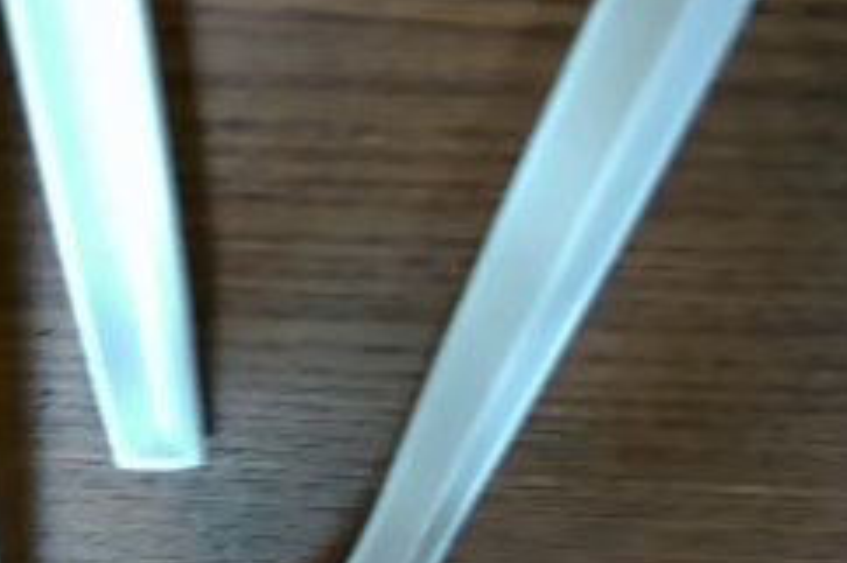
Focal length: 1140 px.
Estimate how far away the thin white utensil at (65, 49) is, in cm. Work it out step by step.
Actual size ≈ 1.1 cm
Endpoints: (15, 58), (149, 34)
Apparent size = sqrt((149 - 15)^2 + (58 - 34)^2) = 136 px
Depth = focal length * actual size / apparent size = 1140 * 1.1 / 136 = 9.2 cm
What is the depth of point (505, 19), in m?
0.093
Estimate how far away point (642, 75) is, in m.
0.093
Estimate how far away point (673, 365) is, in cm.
10.5
